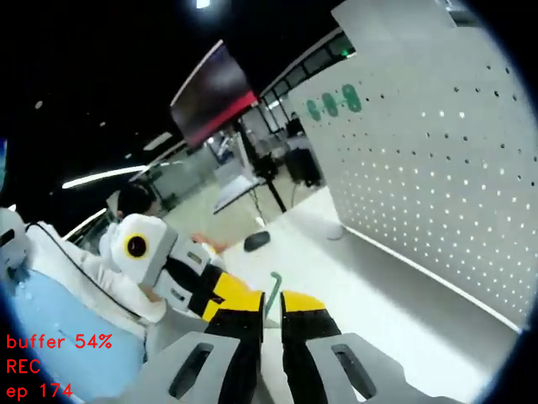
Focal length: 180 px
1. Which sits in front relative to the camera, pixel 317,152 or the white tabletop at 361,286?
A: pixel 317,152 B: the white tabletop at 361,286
B
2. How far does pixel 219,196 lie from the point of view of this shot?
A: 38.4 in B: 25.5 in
A
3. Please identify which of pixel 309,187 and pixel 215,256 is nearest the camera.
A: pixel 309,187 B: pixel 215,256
B
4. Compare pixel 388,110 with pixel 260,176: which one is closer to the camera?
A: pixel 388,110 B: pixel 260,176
A
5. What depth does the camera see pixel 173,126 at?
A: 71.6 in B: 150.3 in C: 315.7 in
B
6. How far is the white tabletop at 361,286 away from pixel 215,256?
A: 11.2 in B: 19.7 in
A
